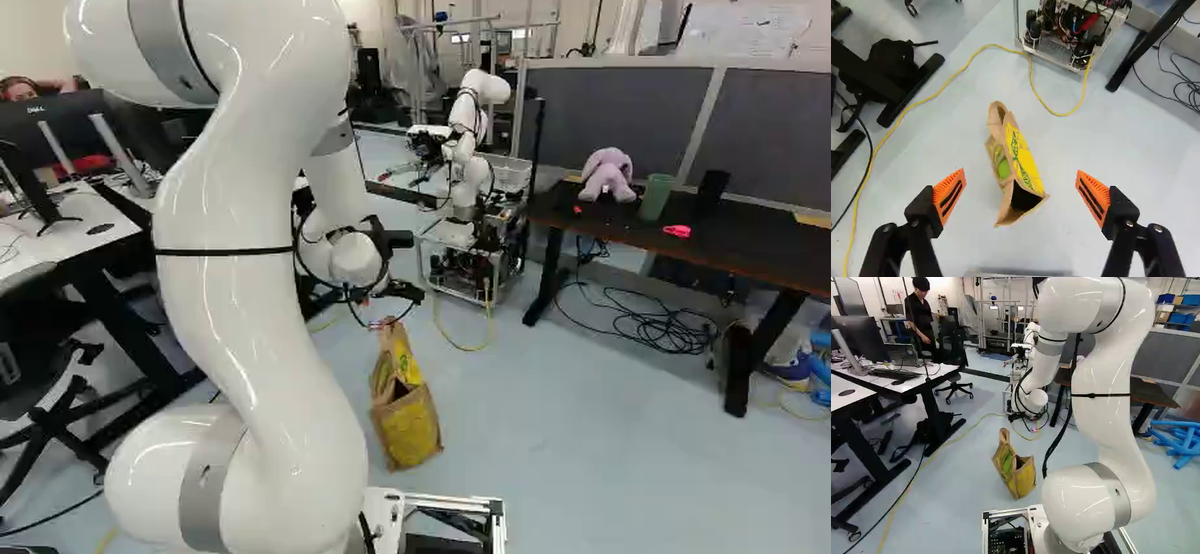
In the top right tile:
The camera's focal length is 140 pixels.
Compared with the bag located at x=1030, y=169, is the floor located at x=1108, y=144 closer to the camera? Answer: no
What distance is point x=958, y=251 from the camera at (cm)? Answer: 70.9 cm
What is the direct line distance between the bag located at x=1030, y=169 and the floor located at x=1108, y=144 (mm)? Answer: 524 mm
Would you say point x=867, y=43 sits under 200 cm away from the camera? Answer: yes
